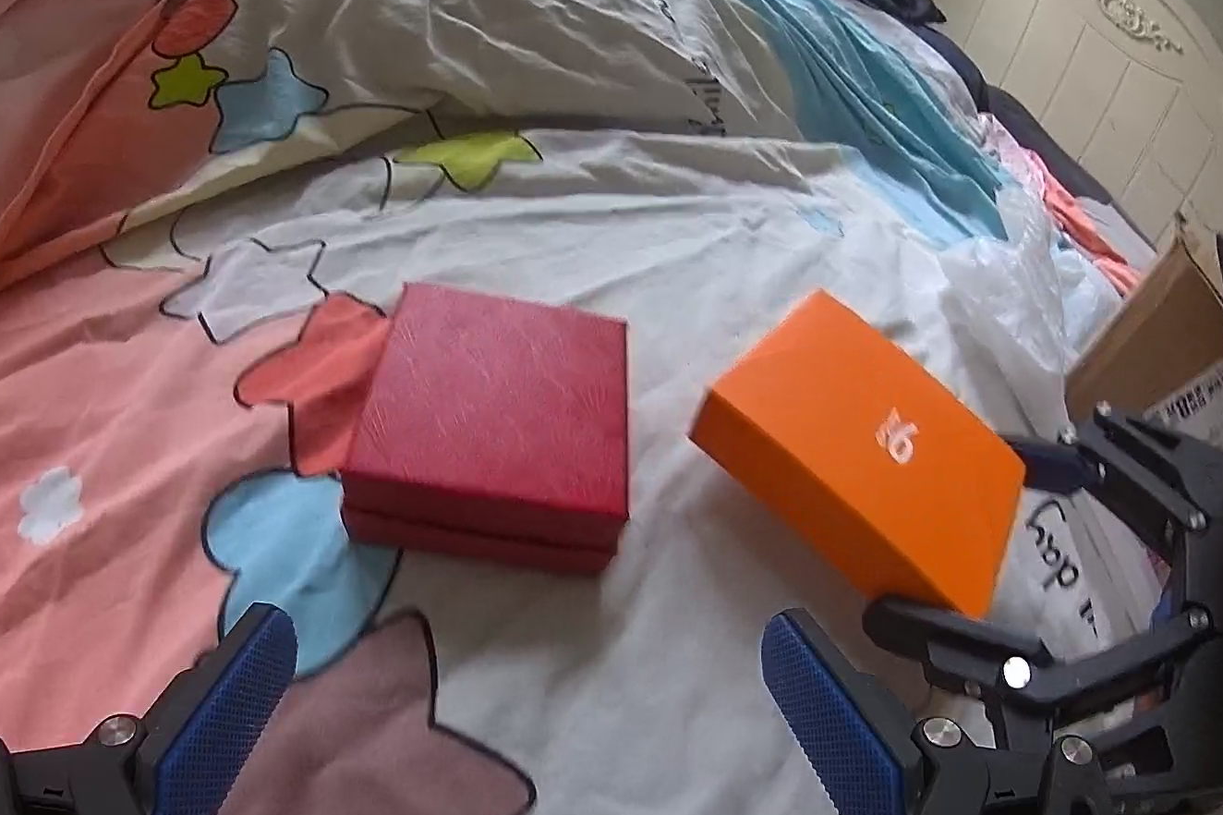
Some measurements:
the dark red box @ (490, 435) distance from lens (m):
0.132
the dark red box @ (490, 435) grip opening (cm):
6.3
